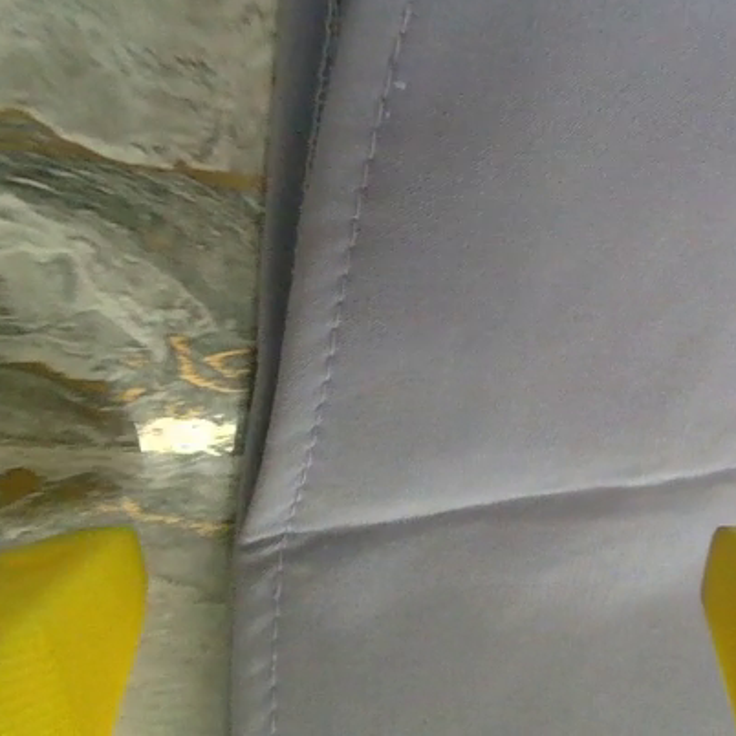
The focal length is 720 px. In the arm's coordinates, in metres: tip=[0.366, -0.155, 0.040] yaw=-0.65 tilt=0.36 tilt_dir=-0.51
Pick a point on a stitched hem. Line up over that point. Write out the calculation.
Stitched hem: pixel (341, 301)
Going straight down, the gripper lands at: (369, 463)
Offset right in the picture ≈ -0.003 m
Offset up in the picture ≈ 0.028 m
Picture right, in the arm's axes = (cos(yaw), sin(yaw)) = (cos(-0.65), sin(-0.65)) = (0.796, -0.605)
Picture up, in the arm's axes = (-sin(yaw), cos(yaw)) = (0.605, 0.796)
Move = offset right * picture right + offset up * picture up = -0.003 * (0.796, -0.605) + 0.028 * (0.605, 0.796) = (0.015, 0.024) m
New position = tip + move = (0.366, -0.155) + (0.015, 0.024) = (0.381, -0.131) m
Length of the move = sqrt(0.015^2 + 0.024^2) = 0.028 m
Lined up to begin with (within 0.02 m)? 0.028 >= 0.02, so no
